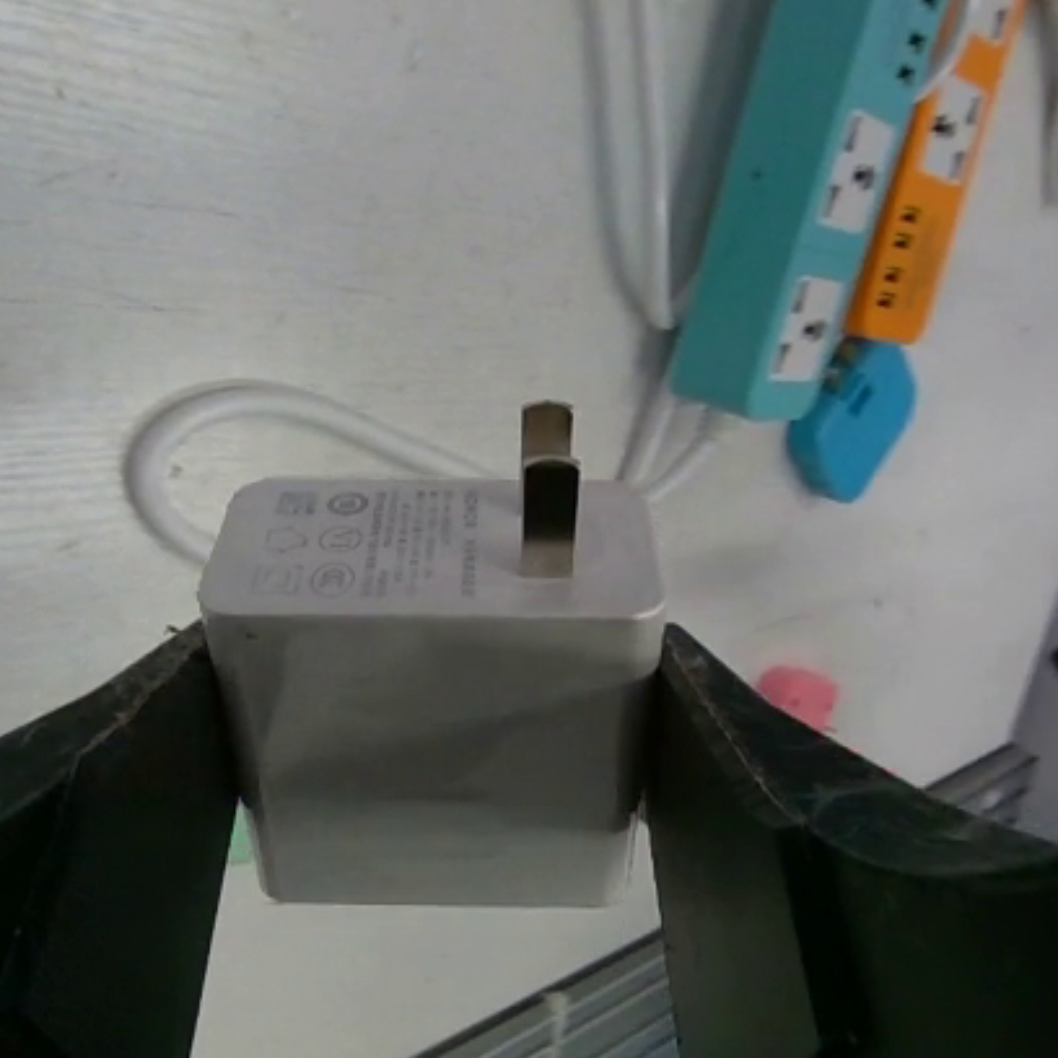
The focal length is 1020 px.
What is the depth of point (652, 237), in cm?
31.0
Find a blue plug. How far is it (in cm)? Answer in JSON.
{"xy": [854, 426], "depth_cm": 42.4}
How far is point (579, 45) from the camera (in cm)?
28.5
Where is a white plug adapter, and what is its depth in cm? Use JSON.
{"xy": [434, 646], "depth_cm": 11.7}
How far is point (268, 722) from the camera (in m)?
0.125
